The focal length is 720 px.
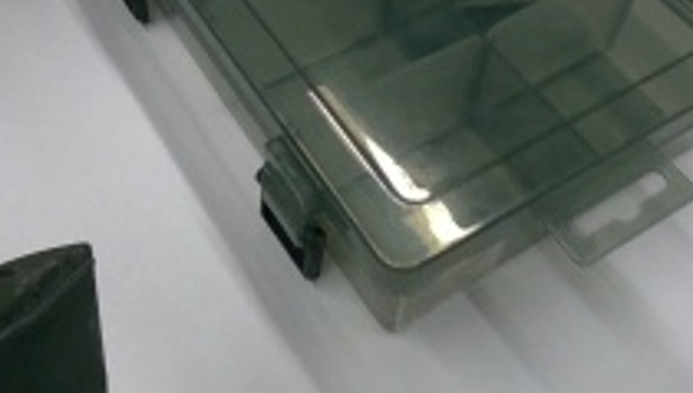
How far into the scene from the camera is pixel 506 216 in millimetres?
172

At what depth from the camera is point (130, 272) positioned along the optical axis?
0.21 metres

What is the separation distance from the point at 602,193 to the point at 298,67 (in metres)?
0.09

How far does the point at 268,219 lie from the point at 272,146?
2.8cm

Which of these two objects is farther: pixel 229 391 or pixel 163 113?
pixel 163 113

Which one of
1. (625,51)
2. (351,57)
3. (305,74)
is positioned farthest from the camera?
(351,57)

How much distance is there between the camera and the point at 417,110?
188 millimetres

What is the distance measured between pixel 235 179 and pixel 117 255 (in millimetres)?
42

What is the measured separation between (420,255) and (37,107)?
14.8 cm

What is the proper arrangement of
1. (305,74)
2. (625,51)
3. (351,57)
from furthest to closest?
(351,57) → (625,51) → (305,74)

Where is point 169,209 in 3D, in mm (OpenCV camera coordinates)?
(-54, 4, 221)

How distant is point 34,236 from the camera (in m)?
0.22

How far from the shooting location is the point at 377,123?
18.5 cm

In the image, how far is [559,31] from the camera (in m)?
0.21

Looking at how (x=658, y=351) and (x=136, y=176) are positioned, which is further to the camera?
(x=136, y=176)

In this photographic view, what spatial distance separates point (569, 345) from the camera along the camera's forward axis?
199mm

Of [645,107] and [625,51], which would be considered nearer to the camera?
[645,107]

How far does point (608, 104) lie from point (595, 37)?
0.03 metres

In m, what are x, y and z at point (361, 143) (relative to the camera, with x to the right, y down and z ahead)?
(0.004, -0.013, 0.181)

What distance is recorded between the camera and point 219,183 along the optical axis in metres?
0.23

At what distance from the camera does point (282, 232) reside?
20.6 cm

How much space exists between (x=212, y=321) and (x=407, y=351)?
0.06m

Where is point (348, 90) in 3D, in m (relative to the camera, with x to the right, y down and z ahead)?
(0.001, -0.027, 0.189)
